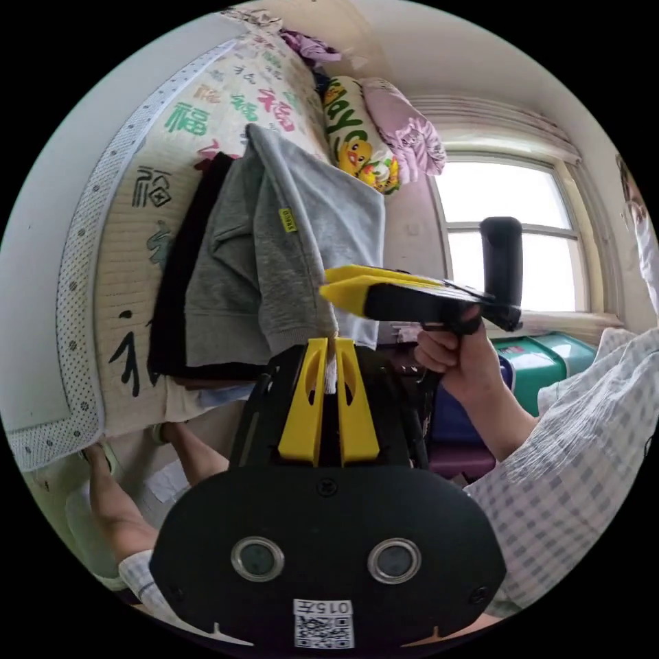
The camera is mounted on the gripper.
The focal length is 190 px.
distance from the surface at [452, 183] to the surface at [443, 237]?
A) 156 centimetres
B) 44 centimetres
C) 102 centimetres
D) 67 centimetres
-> D)
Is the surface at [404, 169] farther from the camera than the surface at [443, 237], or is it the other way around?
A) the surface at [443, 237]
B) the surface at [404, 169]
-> A)
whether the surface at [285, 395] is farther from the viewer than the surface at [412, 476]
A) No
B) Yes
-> B)
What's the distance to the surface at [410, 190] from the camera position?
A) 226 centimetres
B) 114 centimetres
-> B)
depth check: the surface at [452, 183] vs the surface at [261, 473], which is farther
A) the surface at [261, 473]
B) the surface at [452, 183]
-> B)
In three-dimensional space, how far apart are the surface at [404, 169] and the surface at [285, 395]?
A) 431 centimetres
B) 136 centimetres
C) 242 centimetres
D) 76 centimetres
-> B)
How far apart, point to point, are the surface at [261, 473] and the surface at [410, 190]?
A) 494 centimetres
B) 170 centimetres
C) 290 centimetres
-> B)
